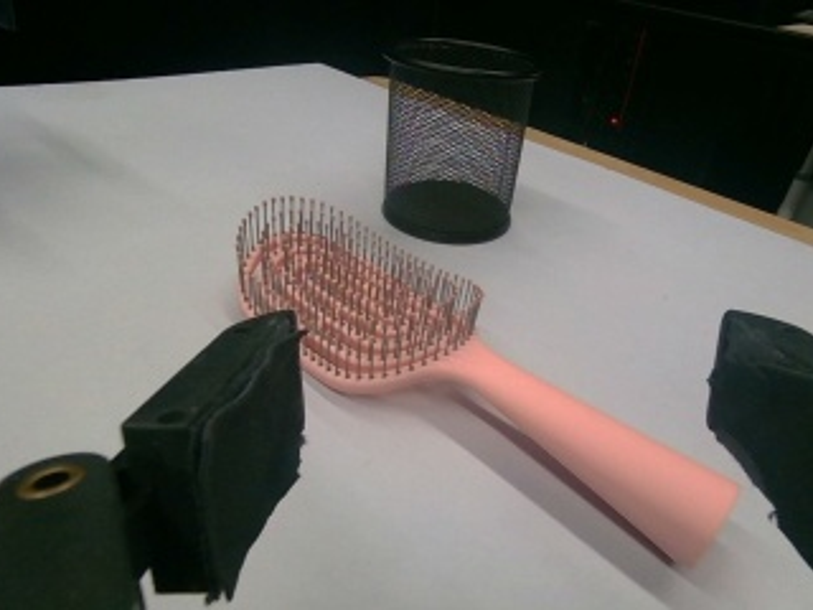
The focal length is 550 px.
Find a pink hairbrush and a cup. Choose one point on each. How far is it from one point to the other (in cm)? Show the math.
Pink hairbrush: pixel (384, 311), depth: about 23.5 cm
Cup: pixel (461, 82), depth: about 28.0 cm
Difference in the image plane: about 12.0 cm
Depth difference = 28.0 - 23.5 = 4.5 cm
Total distance = sqrt(difference in the image plane^2 + depth difference^2) = sqrt(12.0^2 + 4.5^2) = 12.8 cm
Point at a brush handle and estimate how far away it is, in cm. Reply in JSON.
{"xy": [661, 489], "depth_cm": 16.5}
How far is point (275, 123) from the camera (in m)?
0.47
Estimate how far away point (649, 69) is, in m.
1.74
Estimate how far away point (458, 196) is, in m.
0.32
